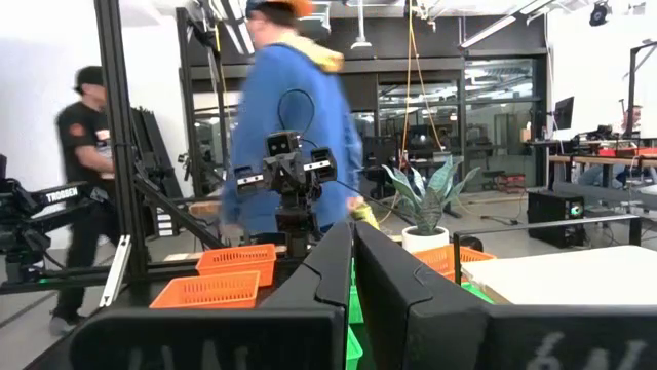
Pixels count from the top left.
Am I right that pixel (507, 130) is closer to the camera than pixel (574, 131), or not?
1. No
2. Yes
1.
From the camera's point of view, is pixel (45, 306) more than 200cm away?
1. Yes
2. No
2.
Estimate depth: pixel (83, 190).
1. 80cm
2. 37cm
1.
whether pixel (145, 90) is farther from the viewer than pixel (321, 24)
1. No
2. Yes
1.
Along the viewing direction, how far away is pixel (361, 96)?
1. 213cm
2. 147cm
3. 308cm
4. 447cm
4.
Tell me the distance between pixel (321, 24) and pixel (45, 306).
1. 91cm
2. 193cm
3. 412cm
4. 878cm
3.
